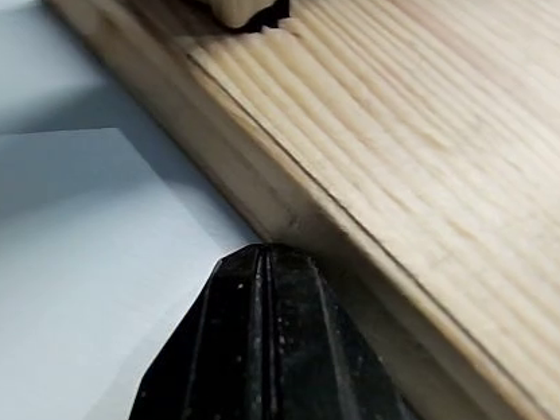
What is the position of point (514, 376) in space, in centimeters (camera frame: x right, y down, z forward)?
(3.9, 2.8, 7.0)

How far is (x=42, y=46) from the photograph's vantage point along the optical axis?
128 mm

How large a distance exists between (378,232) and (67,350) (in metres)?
0.07

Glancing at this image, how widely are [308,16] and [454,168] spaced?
0.192ft

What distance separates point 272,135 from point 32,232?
61 millimetres

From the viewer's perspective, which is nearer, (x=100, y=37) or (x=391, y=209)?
(x=391, y=209)

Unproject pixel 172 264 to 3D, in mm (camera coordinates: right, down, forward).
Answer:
(-26, 13, 96)

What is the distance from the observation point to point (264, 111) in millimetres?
95

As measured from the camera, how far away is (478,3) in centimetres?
13.6

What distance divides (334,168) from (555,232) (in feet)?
0.16

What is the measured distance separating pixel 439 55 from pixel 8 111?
0.12 metres

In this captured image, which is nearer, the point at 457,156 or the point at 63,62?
the point at 457,156

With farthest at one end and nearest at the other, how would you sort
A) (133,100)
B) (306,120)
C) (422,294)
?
(133,100)
(306,120)
(422,294)

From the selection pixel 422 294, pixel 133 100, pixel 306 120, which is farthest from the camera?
pixel 133 100

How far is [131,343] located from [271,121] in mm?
58

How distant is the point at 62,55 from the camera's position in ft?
0.42

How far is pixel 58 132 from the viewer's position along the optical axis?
11.0 cm

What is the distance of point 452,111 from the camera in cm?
10.6

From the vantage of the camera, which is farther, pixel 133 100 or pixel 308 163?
pixel 133 100

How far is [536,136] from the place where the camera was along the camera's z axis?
10.6 centimetres

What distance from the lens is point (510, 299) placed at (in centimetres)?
7.8

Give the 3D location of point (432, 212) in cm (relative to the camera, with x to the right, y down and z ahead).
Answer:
(3.1, 0.1, 8.7)

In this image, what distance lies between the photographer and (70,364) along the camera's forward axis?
3.23 inches
